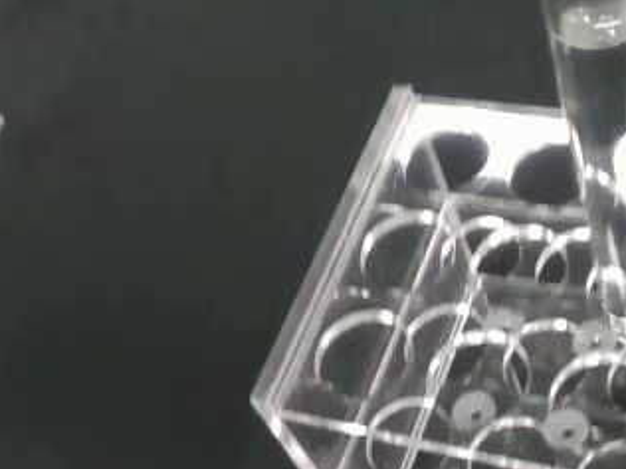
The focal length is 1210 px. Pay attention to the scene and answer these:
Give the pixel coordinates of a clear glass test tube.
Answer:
(615,133)

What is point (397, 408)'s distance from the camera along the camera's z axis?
27.2 centimetres

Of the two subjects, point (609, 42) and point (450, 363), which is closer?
point (609, 42)

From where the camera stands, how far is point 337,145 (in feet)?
1.200

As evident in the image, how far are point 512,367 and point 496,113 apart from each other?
0.217ft

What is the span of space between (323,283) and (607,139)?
0.240 feet

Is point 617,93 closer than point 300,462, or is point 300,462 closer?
point 617,93

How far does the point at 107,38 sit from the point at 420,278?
7.85 inches

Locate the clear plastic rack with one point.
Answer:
(460,450)

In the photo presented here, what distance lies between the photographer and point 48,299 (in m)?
0.365

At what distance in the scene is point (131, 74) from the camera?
0.414m

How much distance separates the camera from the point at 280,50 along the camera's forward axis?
398 millimetres

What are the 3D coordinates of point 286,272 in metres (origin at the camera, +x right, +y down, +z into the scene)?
(-0.008, 0.011, 0.342)

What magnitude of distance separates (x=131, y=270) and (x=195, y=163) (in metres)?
0.041

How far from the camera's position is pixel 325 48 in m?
0.392

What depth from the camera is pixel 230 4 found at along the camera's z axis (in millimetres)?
419

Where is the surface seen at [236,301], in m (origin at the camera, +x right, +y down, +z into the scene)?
(-0.021, 0.019, 0.342)

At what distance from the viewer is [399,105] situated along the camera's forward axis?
0.870 feet

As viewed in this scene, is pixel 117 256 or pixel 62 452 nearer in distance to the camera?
pixel 62 452
